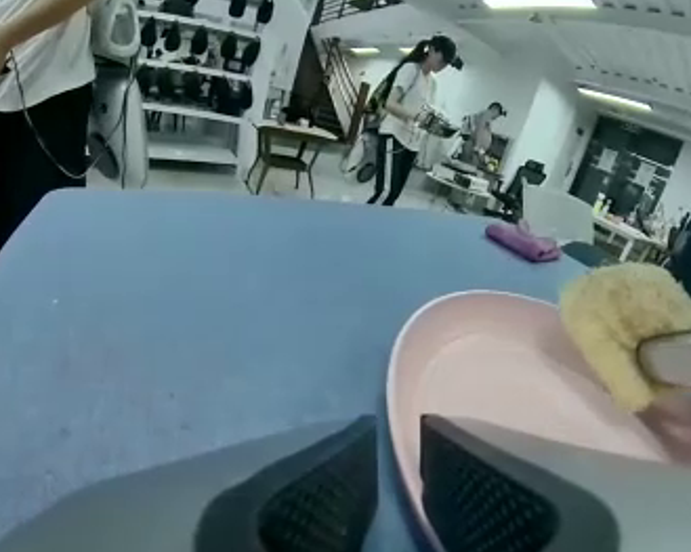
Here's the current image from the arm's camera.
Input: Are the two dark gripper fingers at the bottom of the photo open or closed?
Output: Slightly open, around a rim
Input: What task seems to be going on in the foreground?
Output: Wiping a pink dish with a sponge
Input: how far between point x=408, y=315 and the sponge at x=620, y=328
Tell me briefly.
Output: Roughly 15.2 cm in a straight line.
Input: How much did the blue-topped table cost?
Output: Can't tell from the photo
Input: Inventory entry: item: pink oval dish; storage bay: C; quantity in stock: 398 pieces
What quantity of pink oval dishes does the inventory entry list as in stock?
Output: The entry lists 398 pieces in stock.
